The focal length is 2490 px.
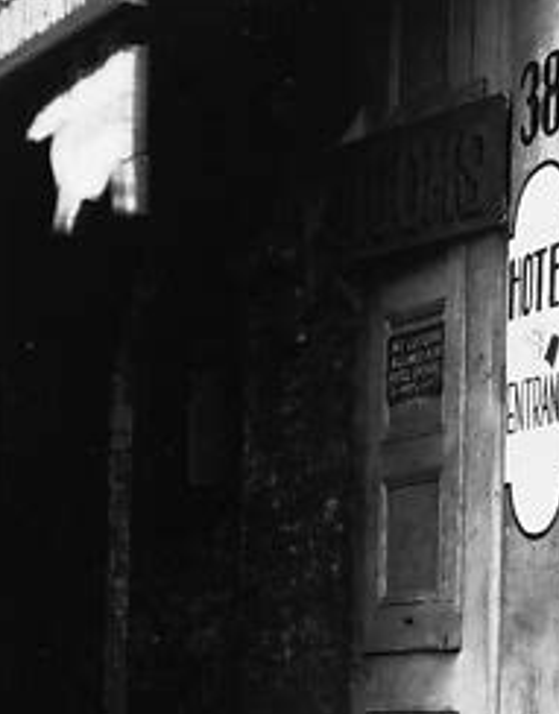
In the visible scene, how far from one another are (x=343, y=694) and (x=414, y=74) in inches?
92.8

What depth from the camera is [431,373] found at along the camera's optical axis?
354 inches

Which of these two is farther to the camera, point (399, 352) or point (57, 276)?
point (57, 276)

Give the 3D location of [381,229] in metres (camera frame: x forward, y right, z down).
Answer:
(9.27, 0.38, -0.47)

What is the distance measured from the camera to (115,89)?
5.50 m

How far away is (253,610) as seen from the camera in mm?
10203

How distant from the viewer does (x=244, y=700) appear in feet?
33.5

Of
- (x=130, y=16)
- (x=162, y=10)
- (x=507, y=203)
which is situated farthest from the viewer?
(x=162, y=10)

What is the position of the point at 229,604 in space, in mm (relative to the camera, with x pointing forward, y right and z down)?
(10468, -209, 1039)

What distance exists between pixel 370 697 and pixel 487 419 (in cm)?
124

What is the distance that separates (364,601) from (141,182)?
423cm

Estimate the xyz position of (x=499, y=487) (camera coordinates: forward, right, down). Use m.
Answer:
(8.53, 0.75, 0.45)

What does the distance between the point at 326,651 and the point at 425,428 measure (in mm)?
1088

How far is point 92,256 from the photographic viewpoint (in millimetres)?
11496

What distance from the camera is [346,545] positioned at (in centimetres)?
947

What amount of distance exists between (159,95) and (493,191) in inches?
124

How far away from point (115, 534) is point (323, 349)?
68.3 inches

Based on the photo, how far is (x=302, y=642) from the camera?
9744mm

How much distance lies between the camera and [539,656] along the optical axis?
26.9 ft

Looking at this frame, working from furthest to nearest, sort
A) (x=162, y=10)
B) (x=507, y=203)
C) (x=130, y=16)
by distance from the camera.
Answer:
(x=162, y=10), (x=507, y=203), (x=130, y=16)

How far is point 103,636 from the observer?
10954 mm

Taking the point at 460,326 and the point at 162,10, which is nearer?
the point at 460,326
